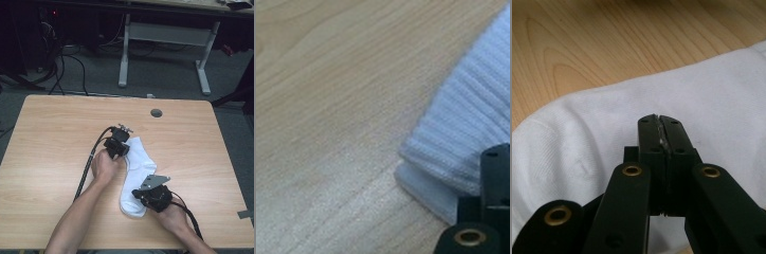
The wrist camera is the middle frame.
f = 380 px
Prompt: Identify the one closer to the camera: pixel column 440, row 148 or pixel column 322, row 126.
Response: pixel column 440, row 148

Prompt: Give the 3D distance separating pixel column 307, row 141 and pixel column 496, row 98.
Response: 6 cm

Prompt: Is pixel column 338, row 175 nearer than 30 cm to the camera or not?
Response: yes

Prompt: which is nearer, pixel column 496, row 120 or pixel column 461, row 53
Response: pixel column 496, row 120

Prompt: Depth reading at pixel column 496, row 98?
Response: 10 cm

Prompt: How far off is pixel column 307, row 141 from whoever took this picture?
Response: 13 cm

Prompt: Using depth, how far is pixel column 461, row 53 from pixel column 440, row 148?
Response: 5 cm

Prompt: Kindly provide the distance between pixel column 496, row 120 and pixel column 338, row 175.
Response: 5 cm

